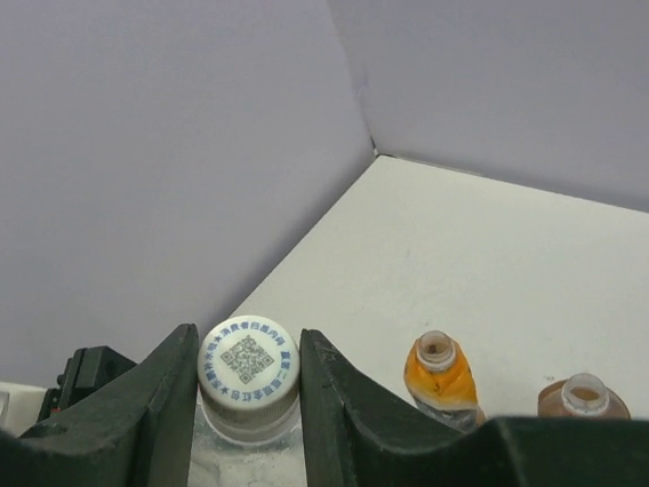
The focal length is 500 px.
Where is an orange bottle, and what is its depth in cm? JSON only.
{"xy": [438, 377], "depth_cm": 41.5}
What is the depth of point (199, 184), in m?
0.718
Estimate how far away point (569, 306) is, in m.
0.604
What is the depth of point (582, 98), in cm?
60.0
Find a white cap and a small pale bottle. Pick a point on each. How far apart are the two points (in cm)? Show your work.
White cap: at (249, 351), depth ≈ 13.5 cm
Small pale bottle: at (576, 397), depth ≈ 38.2 cm
Gap in the image plane ≈ 26.1 cm
Depth gap = 38.2 - 13.5 = 24.7 cm
Straight-line distance = sqrt(gap in the image plane^2 + depth gap^2) = sqrt(26.1^2 + 24.7^2) = 35.9 cm
